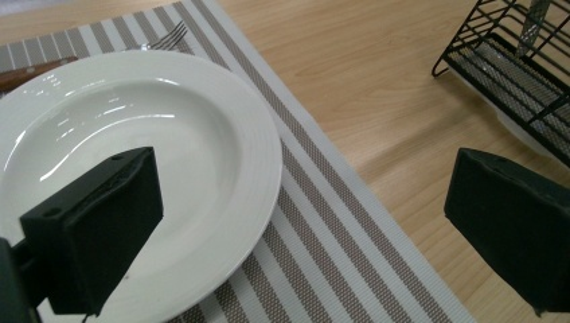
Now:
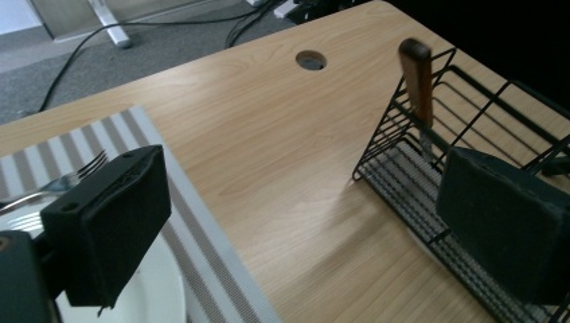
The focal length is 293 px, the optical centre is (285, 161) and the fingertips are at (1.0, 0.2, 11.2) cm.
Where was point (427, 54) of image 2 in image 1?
out of view
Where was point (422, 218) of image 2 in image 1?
[518, 105]
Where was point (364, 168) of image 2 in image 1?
[448, 62]
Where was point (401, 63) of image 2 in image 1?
out of view
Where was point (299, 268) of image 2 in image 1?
[382, 144]
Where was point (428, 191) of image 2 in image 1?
[521, 85]
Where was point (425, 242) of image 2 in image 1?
[523, 124]
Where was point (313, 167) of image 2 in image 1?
[391, 61]
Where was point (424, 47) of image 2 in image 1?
out of view
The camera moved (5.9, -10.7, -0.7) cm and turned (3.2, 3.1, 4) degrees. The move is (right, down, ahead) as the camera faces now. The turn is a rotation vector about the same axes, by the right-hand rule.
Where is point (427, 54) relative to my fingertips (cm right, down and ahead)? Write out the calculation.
Same point in image 1: out of view, so can't triangulate
Depth ~ 14.8 cm
Right of the camera ~ 7.3 cm
Down from the camera ~ -5.5 cm
Offset = (right, down, depth) - fingertips = (7.3, -5.5, 14.8) - (1.0, 0.2, 11.2) = (6.3, -5.7, 3.6) cm
Would the fingertips close on that exact spot? no
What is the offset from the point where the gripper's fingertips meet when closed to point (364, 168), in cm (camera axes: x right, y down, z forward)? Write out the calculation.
Same point in image 1: (448, 62)
Lens distortion: small
Corrected for the turn = (448, 62) rotated by (-3.2, -3.1, -4) degrees = (419, 72)
Parallax in y = 72 - 168 = -96 px
Pixels from centre = 72 - 161 = -89 px
Depth = (focal length * move down - pixels from centre * move ahead) / parallax = (293 * (-10.7) - (-89) * (-0.7)) / (-96) = (-3135.1 - 62.3) / (-96) = -3197.4 / (-96) = 33.3 cm
Right of the camera = (x - centre x) * depth / focal length = (364 - 285) * 33.3 / 293 = 9.0 cm
Down from the camera = (y - centre y) * depth / focal length = (168 - 161) * 33.3 / 293 = 0.8 cm
Offset = (right, down, depth) - fingertips = (9.0, 0.8, 33.3) - (1.0, 0.2, 11.2) = (8.0, 0.6, 22.1) cm
Would the fingertips close on that exact spot? no
